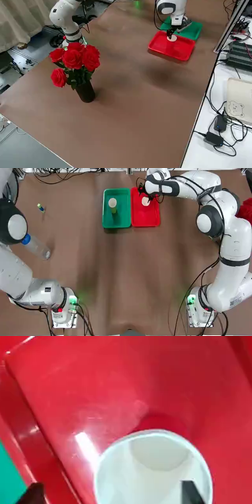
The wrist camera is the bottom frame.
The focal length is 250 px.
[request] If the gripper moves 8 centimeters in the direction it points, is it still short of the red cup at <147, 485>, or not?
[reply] Nope.
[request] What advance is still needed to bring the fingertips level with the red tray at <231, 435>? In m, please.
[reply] About 0.074 meters.
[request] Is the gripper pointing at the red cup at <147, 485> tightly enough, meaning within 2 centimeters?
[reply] Nope.
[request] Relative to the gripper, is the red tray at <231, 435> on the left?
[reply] Nope.
